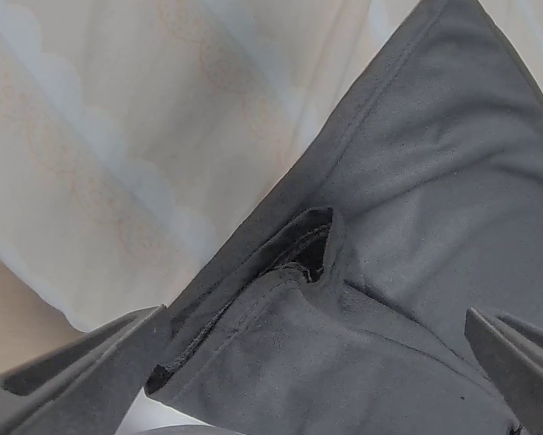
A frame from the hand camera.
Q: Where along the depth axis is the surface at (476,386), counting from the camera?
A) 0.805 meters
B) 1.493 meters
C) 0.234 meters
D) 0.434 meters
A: C
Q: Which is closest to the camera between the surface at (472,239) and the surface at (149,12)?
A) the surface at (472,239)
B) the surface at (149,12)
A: B
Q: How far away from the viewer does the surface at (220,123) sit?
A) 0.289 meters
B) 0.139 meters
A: B
